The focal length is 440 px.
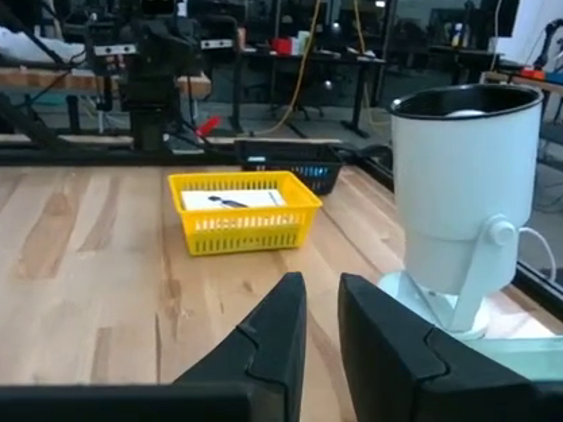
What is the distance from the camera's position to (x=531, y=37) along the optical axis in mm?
3810

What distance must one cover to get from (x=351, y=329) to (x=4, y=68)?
1.906 metres

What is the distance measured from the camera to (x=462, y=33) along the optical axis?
3.988m

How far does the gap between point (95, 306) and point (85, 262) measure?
7.9cm

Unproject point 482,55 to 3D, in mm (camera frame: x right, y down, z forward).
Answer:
(1776, -1369, 3866)

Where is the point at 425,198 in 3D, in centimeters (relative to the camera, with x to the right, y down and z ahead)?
(10.7, -0.9, 32.6)

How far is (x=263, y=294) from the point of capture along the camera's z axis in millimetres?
407

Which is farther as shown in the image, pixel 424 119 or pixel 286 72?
pixel 286 72

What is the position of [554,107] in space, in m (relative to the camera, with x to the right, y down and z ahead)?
(2.103, -0.801, 3.354)

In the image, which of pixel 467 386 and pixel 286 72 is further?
pixel 286 72

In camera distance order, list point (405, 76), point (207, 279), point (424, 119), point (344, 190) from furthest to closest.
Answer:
point (405, 76)
point (344, 190)
point (207, 279)
point (424, 119)

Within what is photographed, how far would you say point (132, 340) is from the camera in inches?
13.18

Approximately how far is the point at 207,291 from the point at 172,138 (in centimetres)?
40.6

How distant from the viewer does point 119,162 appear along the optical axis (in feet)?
2.310

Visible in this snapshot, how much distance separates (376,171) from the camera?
29.70 inches

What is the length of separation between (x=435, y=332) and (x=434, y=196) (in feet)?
0.865

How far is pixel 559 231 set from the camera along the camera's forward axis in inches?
108.71

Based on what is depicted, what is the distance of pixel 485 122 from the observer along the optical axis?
28.3cm

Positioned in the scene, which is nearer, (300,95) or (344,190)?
(344,190)

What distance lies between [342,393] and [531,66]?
4044 mm

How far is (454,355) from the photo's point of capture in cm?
6.4

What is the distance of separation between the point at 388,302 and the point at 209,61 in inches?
21.67

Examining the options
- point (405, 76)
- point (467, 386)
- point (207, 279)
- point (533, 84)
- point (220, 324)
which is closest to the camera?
point (467, 386)
